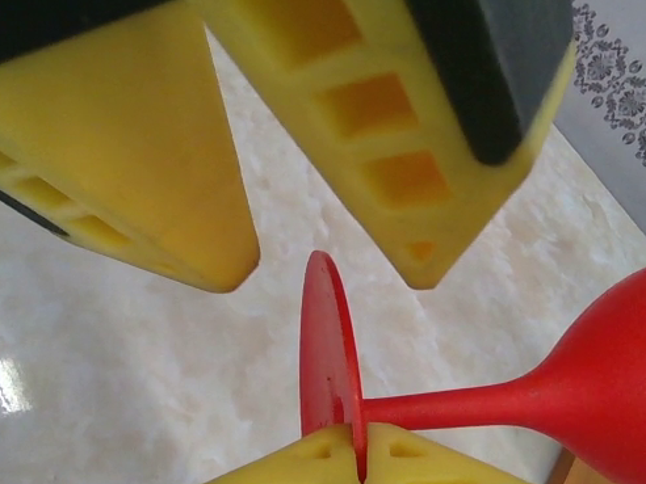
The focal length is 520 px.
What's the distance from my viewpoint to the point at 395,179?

0.062 metres.

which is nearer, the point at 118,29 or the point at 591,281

The point at 118,29.

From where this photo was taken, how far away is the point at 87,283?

0.287 metres.

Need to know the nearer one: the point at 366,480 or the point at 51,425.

The point at 366,480.

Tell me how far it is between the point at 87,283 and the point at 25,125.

0.225 metres.

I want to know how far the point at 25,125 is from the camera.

0.082 metres.

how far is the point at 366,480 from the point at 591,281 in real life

0.486 metres.

